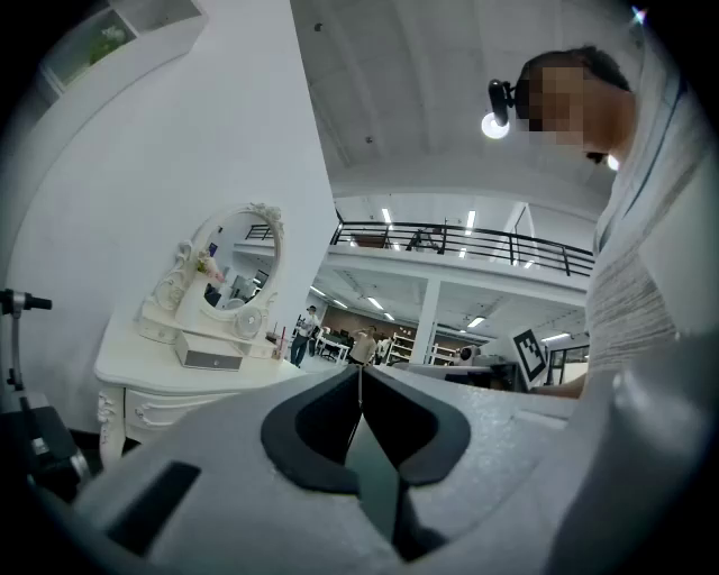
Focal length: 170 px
Give me the depth of point x=220, y=353.
[1] 0.52m [2] 1.37m [3] 2.22m [4] 0.85m

[1] 0.52m

Camera distance of point x=411, y=182?
[1] 2.07m [2] 4.22m

[2] 4.22m

Out of point x=369, y=161 and point x=434, y=268, which is closer in?
[1] point x=369, y=161 [2] point x=434, y=268

[2] point x=434, y=268

From the viewpoint of this shot, is point x=267, y=315 under 2m away?
[1] No [2] Yes

[2] Yes

Depth check: which is nearer the camera, point x=439, y=172 or point x=280, y=256?
[1] point x=439, y=172 [2] point x=280, y=256

[2] point x=280, y=256

